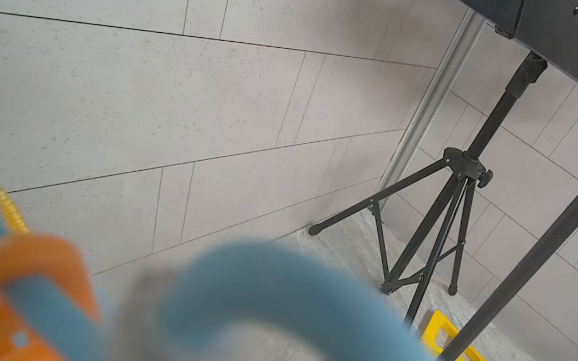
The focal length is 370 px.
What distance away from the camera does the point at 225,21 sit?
14.82 inches

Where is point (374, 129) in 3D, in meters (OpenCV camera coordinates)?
(0.165, -0.088, 0.701)

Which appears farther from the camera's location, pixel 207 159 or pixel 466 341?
pixel 207 159

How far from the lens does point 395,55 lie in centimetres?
59.2

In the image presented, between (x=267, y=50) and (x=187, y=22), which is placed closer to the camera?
(x=187, y=22)

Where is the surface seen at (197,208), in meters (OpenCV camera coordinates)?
(-0.109, 0.036, 0.507)

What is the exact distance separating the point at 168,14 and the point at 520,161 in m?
0.65

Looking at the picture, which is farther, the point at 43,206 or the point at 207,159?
the point at 207,159

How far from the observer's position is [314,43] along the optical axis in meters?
0.47

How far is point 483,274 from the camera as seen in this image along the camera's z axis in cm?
75.2

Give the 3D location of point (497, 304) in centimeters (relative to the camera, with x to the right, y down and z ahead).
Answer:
(20.3, 11.3, 32.2)

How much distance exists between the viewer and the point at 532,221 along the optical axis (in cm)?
66.8

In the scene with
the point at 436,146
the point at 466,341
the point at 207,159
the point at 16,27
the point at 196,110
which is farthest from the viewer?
the point at 436,146

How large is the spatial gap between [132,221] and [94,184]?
0.07 metres

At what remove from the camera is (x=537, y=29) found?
0.33 m

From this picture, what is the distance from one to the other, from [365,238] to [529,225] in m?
0.34

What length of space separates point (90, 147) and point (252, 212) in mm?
260

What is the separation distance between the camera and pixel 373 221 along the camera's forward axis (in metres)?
0.83

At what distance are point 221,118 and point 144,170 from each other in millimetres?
93

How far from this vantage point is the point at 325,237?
2.387 ft

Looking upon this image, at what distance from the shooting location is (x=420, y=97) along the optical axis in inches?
29.41

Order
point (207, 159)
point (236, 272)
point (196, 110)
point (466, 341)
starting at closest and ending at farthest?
point (236, 272)
point (466, 341)
point (196, 110)
point (207, 159)

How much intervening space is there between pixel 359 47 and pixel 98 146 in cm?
33.4
